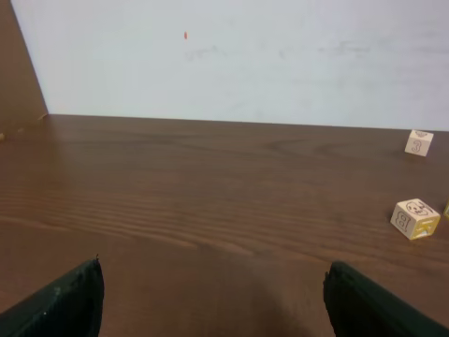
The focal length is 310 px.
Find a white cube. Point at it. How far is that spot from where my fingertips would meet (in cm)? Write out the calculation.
Where the fingertips would meet: at (211, 276), depth ≈ 9.5 cm
White cube: at (421, 139), depth ≈ 46.5 cm
Forward = object depth − fingertip depth = 46.5 − 9.5 = 37.0 cm
Right of the fingertips ≈ 32.1 cm
Down from the fingertips ≈ -8.0 cm
Straight-line distance = √(forward² + right² + down²) = √(37.0² + 32.1² + (-8.0)²) = 49.6 cm
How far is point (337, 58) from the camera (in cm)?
52.1
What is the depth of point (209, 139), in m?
0.558
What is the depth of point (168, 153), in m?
0.522
